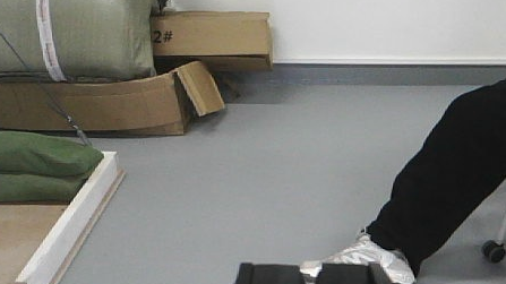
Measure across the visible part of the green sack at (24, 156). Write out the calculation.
Physical size ≈ 12.4 cm
Endpoints: (24, 173), (25, 133)
Size in the image = √((25 − 24)² + (173 − 133)²) = 40 px
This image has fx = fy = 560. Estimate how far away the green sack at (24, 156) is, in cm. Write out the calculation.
Distance from the camera = focal length × physical size / size in the image = 560 × 12.4 / 40 = 173.6 cm
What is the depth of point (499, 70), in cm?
257.0
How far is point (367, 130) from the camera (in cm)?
222.2
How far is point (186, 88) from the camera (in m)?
2.11
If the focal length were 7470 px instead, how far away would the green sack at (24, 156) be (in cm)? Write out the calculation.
Distance from the camera = focal length × physical size / size in the image = 7470 × 12.4 / 40 = 2315.7 cm
